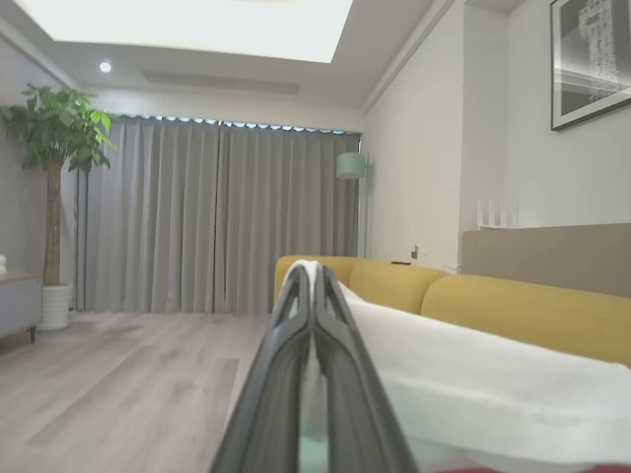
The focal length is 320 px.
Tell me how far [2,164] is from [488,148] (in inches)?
127.32

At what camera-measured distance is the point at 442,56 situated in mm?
1984

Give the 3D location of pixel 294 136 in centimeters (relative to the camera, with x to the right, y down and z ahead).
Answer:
(-23.0, -109.1, 353.7)

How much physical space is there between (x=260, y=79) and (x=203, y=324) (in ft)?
7.743

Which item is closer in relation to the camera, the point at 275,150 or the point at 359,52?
the point at 359,52

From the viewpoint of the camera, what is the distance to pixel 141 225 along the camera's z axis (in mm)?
3237

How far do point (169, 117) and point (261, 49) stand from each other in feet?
4.345

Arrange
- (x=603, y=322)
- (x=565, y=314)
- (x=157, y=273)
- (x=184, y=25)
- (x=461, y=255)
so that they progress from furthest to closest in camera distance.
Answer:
1. (x=157, y=273)
2. (x=184, y=25)
3. (x=461, y=255)
4. (x=565, y=314)
5. (x=603, y=322)

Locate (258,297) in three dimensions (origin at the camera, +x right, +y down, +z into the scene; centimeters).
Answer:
(-61.1, 65.1, 339.6)

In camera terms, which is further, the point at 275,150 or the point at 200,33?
the point at 275,150

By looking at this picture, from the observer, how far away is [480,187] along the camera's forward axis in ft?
5.737

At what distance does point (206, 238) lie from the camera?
333.4 centimetres

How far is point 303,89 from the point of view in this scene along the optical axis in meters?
3.281

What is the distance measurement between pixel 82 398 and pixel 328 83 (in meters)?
3.079

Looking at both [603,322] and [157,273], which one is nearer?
[603,322]

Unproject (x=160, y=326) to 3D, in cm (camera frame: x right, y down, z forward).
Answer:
(-136.7, 78.9, 274.2)

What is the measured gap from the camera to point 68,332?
2.396 meters

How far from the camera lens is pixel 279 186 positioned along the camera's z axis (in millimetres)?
3483

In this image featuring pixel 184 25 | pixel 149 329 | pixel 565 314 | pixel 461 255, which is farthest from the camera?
pixel 149 329

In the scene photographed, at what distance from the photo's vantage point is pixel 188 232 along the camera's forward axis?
10.850ft

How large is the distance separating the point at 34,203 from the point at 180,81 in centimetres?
170.4

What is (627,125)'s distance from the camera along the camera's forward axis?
1.167m

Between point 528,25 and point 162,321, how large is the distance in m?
3.357
